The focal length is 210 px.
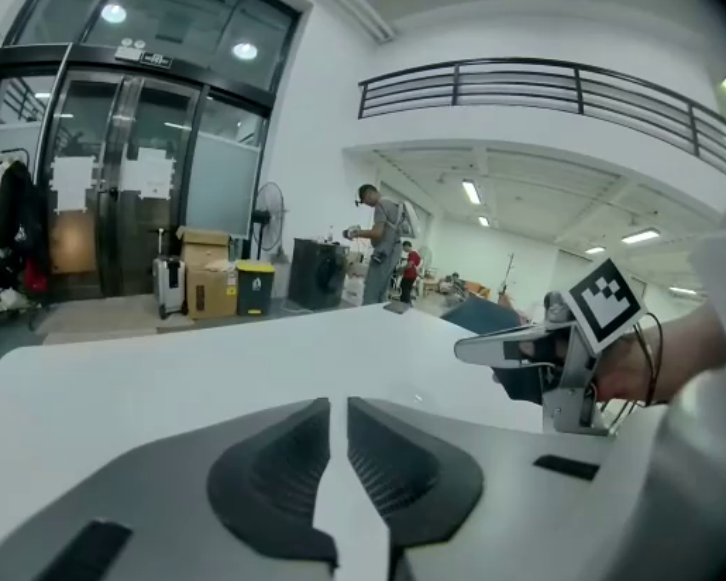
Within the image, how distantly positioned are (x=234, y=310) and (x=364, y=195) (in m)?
1.873

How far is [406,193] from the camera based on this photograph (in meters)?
4.905

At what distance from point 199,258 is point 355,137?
2850 mm

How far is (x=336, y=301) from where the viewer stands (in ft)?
9.851

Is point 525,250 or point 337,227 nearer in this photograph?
point 337,227

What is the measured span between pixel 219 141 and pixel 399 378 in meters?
3.097

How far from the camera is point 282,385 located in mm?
300

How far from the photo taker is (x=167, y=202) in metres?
1.691

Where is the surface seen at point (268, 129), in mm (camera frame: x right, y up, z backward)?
(-1198, 2192, -2285)

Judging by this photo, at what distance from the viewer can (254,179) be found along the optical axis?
2484 millimetres

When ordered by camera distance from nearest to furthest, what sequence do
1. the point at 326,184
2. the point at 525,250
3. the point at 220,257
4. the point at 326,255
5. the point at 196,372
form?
1. the point at 196,372
2. the point at 220,257
3. the point at 326,255
4. the point at 326,184
5. the point at 525,250

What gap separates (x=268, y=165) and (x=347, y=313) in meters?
2.607

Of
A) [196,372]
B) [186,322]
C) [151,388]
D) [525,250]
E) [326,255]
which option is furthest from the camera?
[525,250]

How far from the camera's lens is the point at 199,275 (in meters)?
1.594

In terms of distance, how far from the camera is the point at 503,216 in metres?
4.862

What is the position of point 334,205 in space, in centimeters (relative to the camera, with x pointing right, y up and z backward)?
(-43.7, 139.4, -331.3)

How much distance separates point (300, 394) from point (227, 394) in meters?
0.108

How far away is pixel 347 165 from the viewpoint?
3.264 meters

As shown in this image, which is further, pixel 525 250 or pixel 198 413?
pixel 525 250

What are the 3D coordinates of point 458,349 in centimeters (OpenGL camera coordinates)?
(11.1, -6.6, -23.4)

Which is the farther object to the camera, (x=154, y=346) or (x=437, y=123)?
(x=437, y=123)

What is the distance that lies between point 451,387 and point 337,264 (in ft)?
8.258

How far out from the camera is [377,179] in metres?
3.966
